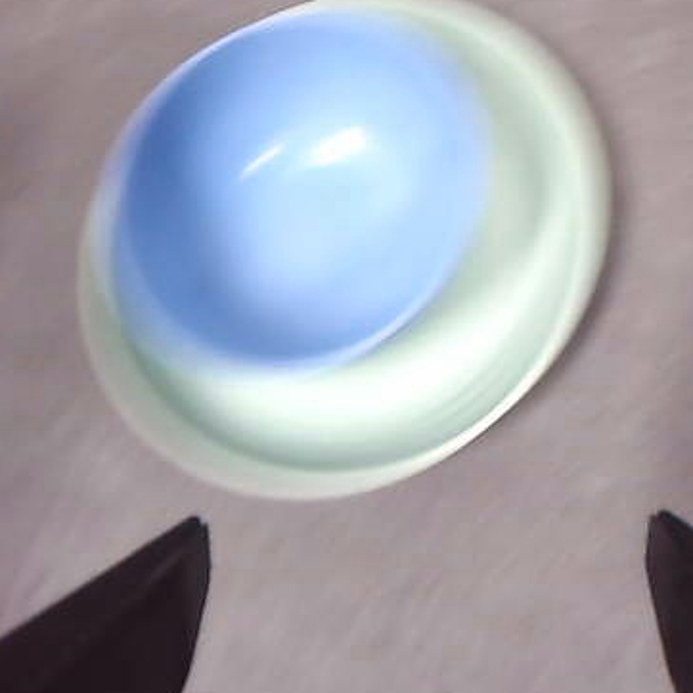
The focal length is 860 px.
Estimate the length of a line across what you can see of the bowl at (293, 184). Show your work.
True span ≈ 13.6 cm
Opposite edges: (294, 14), (294, 366)
Apparent span = 366 − 14 = 352 px
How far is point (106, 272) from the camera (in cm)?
35.6
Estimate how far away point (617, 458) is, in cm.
31.6
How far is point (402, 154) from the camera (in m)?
0.36
